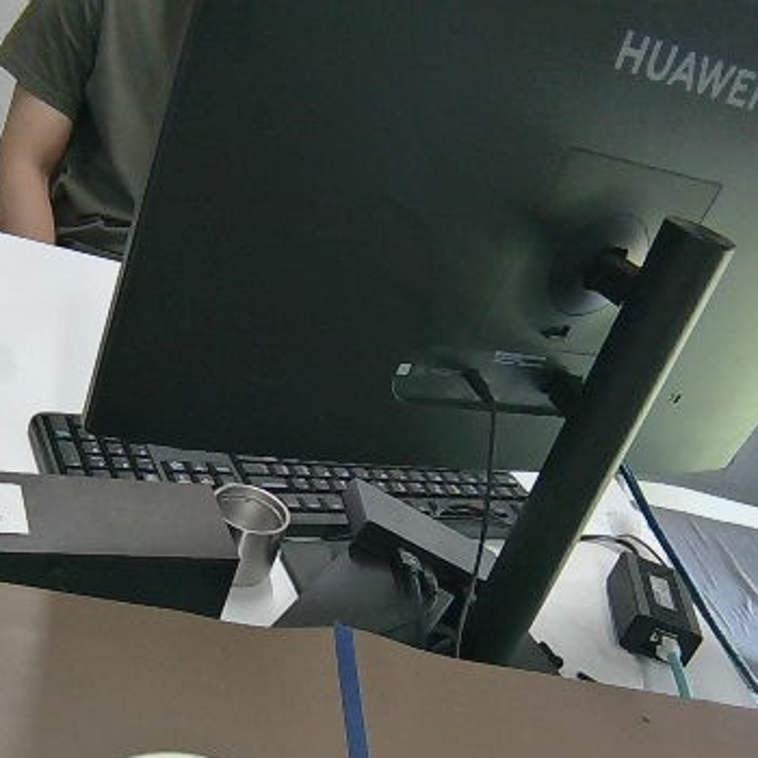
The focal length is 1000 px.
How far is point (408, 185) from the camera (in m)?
0.511
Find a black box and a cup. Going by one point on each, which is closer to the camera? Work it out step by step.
Black box: at (109, 540), depth ~ 60.3 cm
Cup: at (254, 514), depth ~ 72.2 cm
Compare the depths: 60.3 < 72.2
Closer to the camera: black box
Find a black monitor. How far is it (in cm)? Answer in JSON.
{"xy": [399, 185], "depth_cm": 50.9}
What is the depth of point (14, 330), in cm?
91.5
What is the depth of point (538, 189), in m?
0.535
